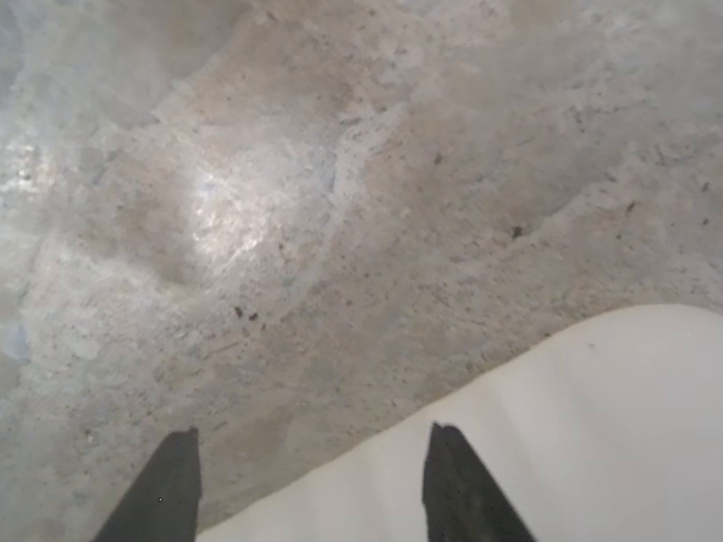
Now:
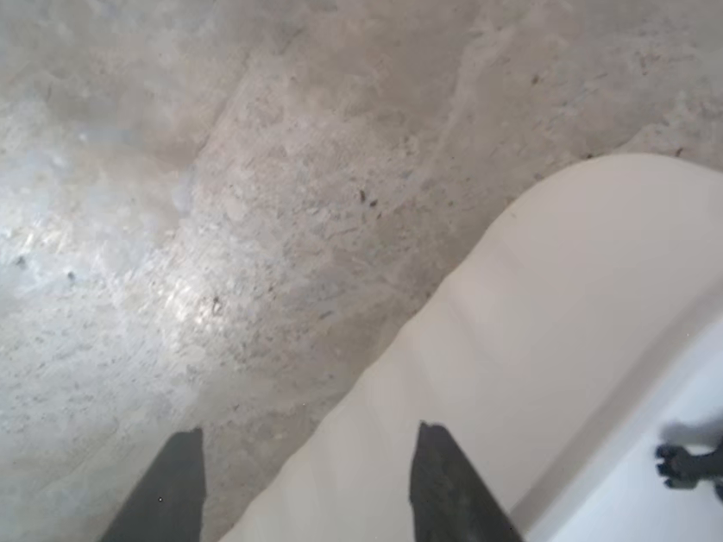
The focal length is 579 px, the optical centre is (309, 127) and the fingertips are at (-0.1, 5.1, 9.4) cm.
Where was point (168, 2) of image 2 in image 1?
out of view
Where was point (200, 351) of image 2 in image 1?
[84, 478]
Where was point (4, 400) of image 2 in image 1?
out of view
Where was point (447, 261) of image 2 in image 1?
[355, 357]
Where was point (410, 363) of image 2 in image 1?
[352, 462]
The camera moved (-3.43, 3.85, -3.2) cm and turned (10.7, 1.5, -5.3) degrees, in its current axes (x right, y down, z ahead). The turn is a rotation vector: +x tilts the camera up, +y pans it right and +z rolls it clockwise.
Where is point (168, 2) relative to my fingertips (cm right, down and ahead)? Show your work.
Same point in image 1: out of view, so can't triangulate
Depth by eye ≈ 12.0 cm
Right of the camera ≈ -2.9 cm
Down from the camera ≈ -2.4 cm
From the fingertips = (right, down, depth) − fingertips = (-2.9, -2.4, 12.0) − (-0.1, 5.1, 9.4) = (-2.8, -7.5, 2.6) cm
Would the fingertips close on that exact spot? no
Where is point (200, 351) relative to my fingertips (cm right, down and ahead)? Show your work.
Same point in image 1: (84, 478)
Lens distortion: small
Corrected for the turn = (84, 478) rotated by (-10.7, -1.5, 5.3) degrees = (-10, 624)
Disparity in y = 624 − 351 = 273 px
Pixels from centre = 624 − 127 = 497 px
Depth = (focal length × move down − pixels from centre × move ahead) ÷ disparity = (579 × 3.85 − 497 × (-3.2)) ÷ 273 = (2229.15 − (-1590.4)) ÷ 273 = 3819.55 ÷ 273 = 14.0 cm
Right of the camera ≈ -2.6 cm
Down from the camera ≈ 5.0 cm
From the fingertips = (right, down, depth) − fingertips = (-2.6, 5.0, 14.0) − (-0.1, 5.1, 9.4) = (-2.5, -0.1, 4.6) cm
Would the fingertips close on that exact spot? no
